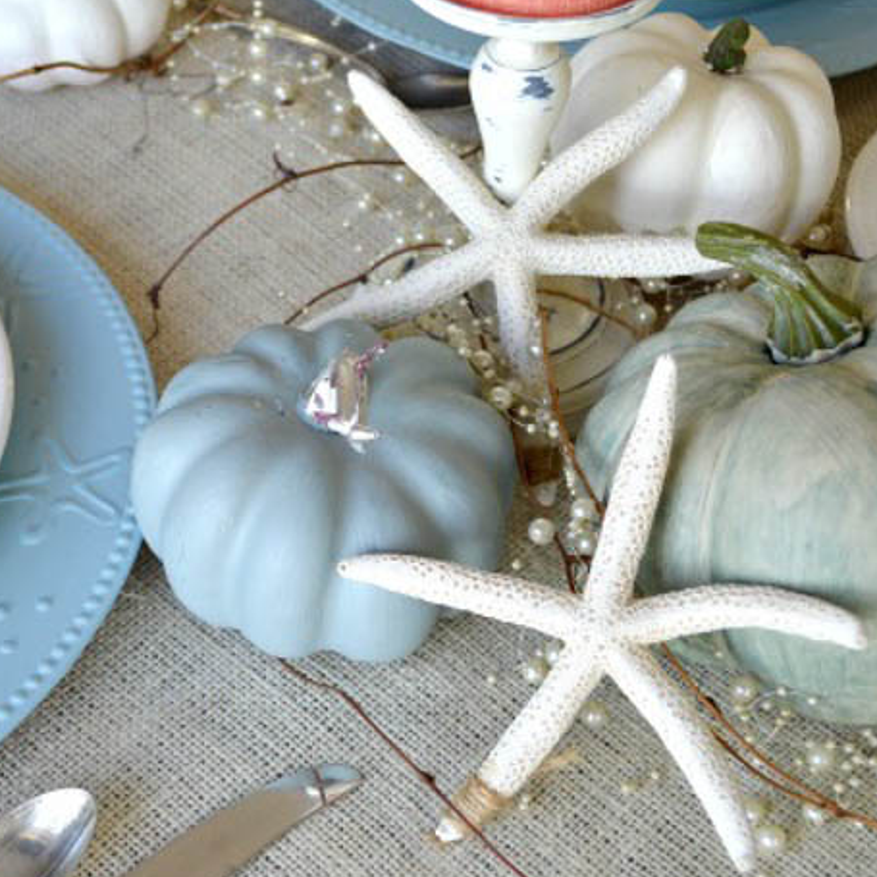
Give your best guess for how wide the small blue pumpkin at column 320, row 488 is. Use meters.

0.102

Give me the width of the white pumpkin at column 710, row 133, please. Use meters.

0.085

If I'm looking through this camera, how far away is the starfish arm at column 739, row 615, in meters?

0.561

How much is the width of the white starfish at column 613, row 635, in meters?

0.136

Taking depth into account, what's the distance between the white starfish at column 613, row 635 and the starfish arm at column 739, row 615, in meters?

0.035

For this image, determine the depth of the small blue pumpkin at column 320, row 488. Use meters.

0.590

